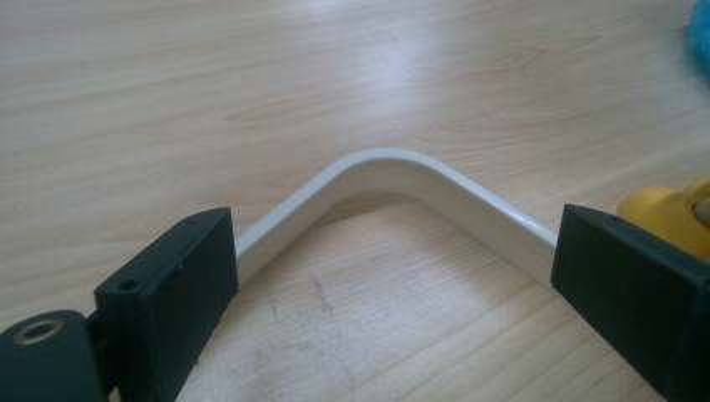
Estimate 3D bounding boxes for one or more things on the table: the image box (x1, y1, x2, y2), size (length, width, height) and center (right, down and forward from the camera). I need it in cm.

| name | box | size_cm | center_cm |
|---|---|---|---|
| white curved plastic strip | [234, 147, 556, 288] | [13.7, 5.3, 3.4] | [2.2, 0.8, 16.5] |

